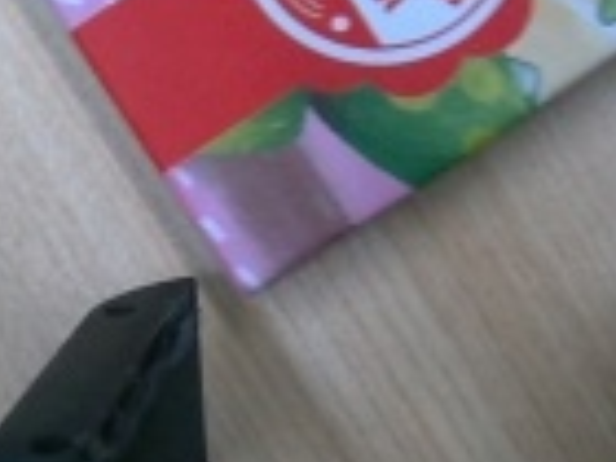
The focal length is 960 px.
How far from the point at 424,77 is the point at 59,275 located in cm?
4.7

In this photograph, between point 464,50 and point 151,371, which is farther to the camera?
point 464,50

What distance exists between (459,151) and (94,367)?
50mm

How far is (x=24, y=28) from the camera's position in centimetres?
11.3

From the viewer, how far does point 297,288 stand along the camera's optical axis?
109mm

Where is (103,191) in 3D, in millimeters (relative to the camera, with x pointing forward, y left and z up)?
(111, 23, 4)

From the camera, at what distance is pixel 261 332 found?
4.27 inches

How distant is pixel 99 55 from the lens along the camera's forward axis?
0.361 feet

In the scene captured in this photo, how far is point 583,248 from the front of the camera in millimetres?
107

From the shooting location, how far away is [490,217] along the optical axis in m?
0.107

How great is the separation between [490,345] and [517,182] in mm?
19

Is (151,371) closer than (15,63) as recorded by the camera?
Yes

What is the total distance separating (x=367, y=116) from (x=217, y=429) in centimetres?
3.9

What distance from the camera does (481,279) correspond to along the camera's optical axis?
0.351ft

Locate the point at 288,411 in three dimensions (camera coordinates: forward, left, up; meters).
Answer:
(0.108, 0.002, -0.020)

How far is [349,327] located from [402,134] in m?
0.023

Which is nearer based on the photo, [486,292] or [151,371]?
[151,371]

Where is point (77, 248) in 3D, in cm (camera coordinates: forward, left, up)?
(11.1, 2.6, -0.2)

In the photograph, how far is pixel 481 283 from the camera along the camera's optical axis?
0.351 feet

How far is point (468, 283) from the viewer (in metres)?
0.107
